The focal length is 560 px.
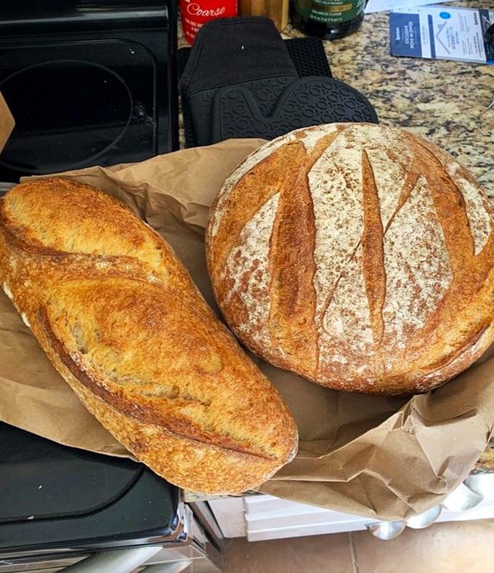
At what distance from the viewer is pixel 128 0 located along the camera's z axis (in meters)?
1.02

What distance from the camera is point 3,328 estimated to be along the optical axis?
2.38 feet

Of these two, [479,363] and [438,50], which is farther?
[438,50]

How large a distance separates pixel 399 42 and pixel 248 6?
11.7 inches

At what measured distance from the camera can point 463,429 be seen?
0.62 metres

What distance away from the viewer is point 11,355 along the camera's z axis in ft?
2.29

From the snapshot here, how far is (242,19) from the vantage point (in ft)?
3.27

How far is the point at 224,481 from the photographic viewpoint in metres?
0.61

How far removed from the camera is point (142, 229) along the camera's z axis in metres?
0.72

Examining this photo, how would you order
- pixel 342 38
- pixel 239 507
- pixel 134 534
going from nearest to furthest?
pixel 134 534 < pixel 239 507 < pixel 342 38

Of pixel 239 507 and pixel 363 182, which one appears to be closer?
pixel 363 182

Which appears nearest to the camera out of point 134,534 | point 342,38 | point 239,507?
point 134,534

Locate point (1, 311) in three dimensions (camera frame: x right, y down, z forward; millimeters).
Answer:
(-323, 33, 735)

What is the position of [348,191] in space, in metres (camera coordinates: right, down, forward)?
(0.12, -0.11, 0.67)

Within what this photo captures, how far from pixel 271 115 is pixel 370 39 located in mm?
332

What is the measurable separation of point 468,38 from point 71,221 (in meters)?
0.85

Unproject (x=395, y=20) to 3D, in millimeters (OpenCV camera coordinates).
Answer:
(293, -524, 1105)

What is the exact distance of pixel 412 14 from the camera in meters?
1.12

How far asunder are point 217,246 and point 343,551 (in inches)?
36.7

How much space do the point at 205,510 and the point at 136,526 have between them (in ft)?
0.98

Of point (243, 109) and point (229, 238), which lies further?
point (243, 109)

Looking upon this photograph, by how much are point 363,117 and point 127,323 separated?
527 millimetres

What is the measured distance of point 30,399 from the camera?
2.18 feet
